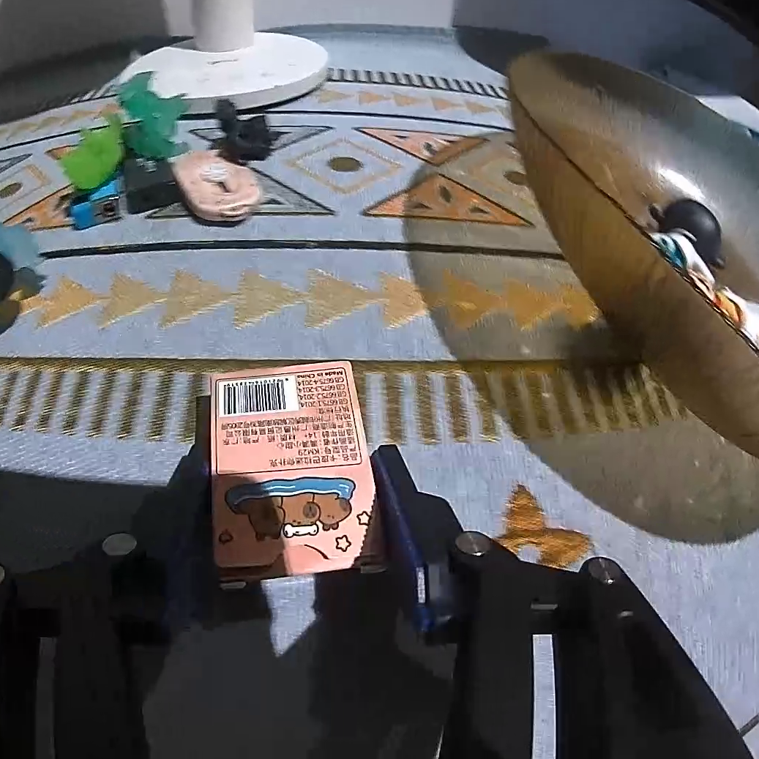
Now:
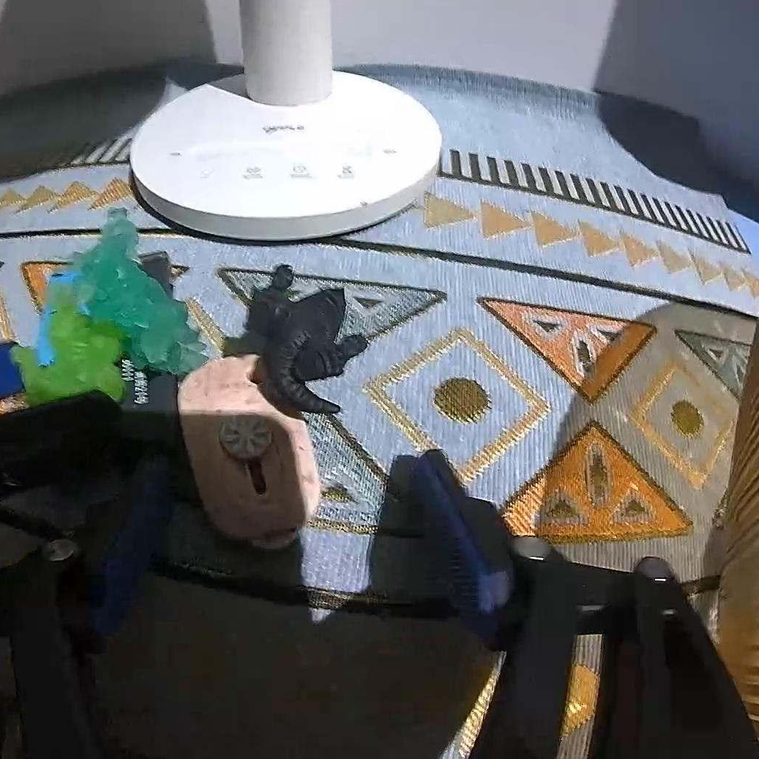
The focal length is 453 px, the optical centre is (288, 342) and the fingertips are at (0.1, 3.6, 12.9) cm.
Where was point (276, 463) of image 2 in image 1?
[234, 181]
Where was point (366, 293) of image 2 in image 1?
[280, 129]
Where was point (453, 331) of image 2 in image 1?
[338, 140]
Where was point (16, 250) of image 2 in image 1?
[40, 146]
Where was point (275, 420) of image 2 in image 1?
[232, 166]
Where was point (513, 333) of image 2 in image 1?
[378, 140]
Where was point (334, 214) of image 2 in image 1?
[258, 92]
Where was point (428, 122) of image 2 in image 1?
[320, 50]
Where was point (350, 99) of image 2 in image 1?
[266, 42]
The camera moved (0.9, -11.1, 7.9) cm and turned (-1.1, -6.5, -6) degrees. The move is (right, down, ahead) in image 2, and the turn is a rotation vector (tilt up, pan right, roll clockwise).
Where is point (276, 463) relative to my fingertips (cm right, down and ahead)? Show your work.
In image 1: (234, 181)
Lens distortion: small
Corrected for the turn = (234, 181) rotated by (1.1, 6.5, 6) degrees = (303, 170)
Parallax in y = 170 − 463 = -293 px
Pixels from centre = 170 − 342 = -172 px
Depth = (focal length × move down − pixels from centre × move ahead) / parallax = (453 × (-11.1) − (-172) × 7.9) / (-293) = (-5028.3 − (-1358.8)) / (-293) = -3669.5 / (-293) = 12.5 cm
Right of the camera = (x − centre x) × depth / focal length = (276 − 288) × 12.5 / 453 = -0.3 cm
Down from the camera = (y − centre y) × depth / focal length = (463 − 342) × 12.5 / 453 = 3.3 cm
Offset = (right, down, depth) − fingertips = (-0.3, 3.3, 12.5) − (0.1, 3.6, 12.9) = (-0.4, -0.3, -0.4) cm
Between the fingers? yes
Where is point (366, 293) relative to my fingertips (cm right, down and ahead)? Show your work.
In image 1: (280, 129)
Lens distortion: too large to triangulate
Depth ≈ 16.3 cm
Right of the camera = (x − centre x) × depth / focal length = (366 − 288) × 16.3 / 453 = 2.8 cm
Down from the camera = (y − centre y) × depth / focal length = (293 − 342) × 16.3 / 453 = -1.8 cm
Offset = (right, down, depth) − fingertips = (2.8, -1.8, 16.3) − (0.1, 3.6, 12.9) = (2.7, -5.4, 3.4) cm
Between the fingers? no
